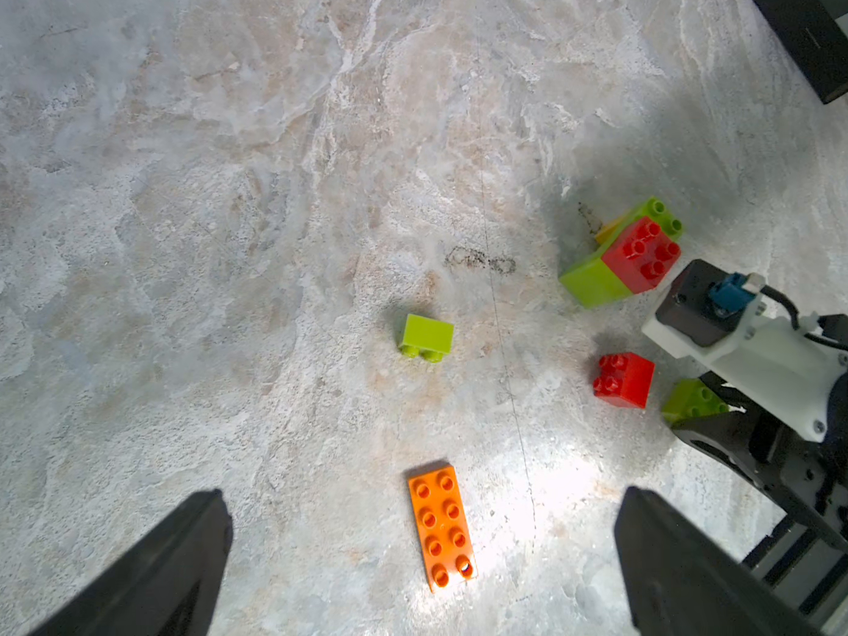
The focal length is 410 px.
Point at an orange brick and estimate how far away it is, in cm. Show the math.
Position in the image: (449, 563)
Edges: (418, 533), (466, 523)
Apparent span = sqrt((466 - 418)**2 + (533 - 523)**2) = 49 px
Physical span ~ 3.2 cm
Depth = focal length * physical span / apparent span = 410 * 3.2 / 49 = 26.8 cm
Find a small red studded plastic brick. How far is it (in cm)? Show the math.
Position in the image: (624, 380)
Edges: (616, 405), (629, 352)
Apparent span = sqrt((629 - 616)**2 + (405 - 352)**2) = 55 px
Physical span ~ 3.6 cm
Depth = focal length * physical span / apparent span = 410 * 3.6 / 55 = 26.8 cm
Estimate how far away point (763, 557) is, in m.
0.300
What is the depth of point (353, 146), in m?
0.319
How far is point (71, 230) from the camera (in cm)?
27.5
